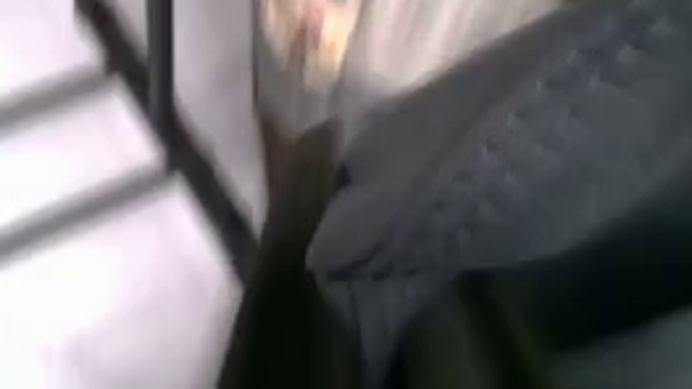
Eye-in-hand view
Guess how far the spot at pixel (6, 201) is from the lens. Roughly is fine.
I'd say 84 centimeters.

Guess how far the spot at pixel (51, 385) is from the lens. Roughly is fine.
I'd say 76 centimeters.

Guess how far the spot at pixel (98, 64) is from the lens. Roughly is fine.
I'd say 94 centimeters.

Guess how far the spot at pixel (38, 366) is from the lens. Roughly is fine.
I'd say 77 centimeters.

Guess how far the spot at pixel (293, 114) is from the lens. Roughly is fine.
I'd say 70 centimeters.

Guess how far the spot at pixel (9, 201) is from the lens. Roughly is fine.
I'd say 84 centimeters.

